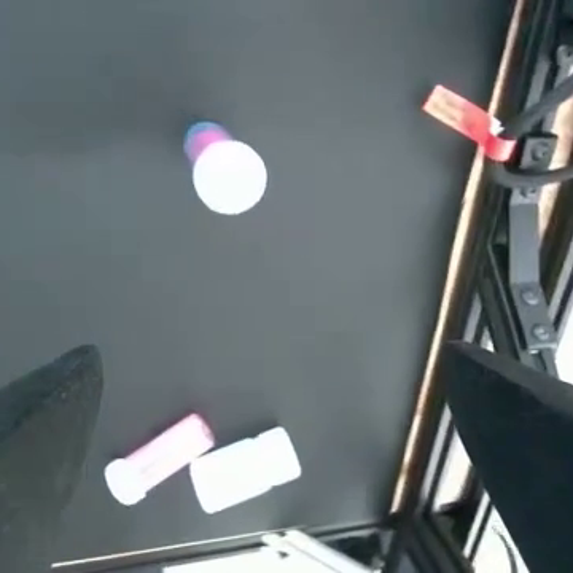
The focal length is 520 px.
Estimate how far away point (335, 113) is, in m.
0.249
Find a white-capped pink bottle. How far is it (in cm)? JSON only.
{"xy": [226, 172], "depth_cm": 19.0}
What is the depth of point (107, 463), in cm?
32.0
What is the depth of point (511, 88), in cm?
25.3
